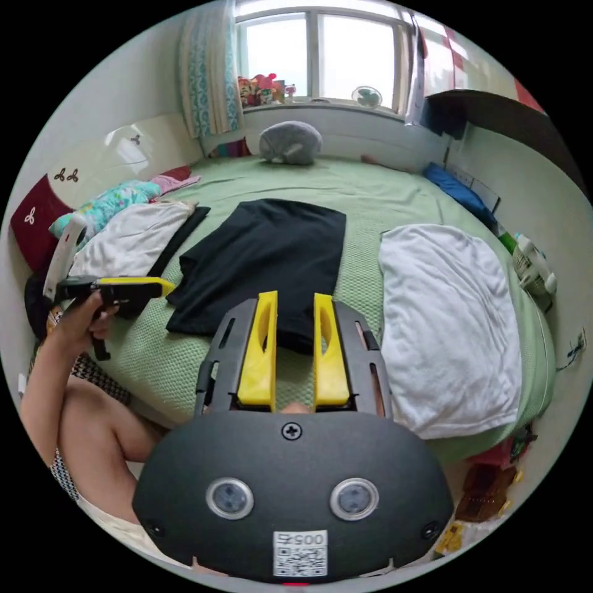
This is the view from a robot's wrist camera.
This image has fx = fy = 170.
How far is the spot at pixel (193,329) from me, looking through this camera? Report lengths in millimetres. Roughly 246 millimetres.
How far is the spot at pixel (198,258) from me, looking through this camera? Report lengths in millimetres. Roughly 330 millimetres.
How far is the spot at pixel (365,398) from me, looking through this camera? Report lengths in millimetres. Roughly 59 millimetres.
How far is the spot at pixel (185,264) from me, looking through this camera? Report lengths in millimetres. Roughly 317 millimetres.
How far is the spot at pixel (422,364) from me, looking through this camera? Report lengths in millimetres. Roughly 166 millimetres.
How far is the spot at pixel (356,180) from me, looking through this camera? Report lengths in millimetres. Roughly 693 millimetres.
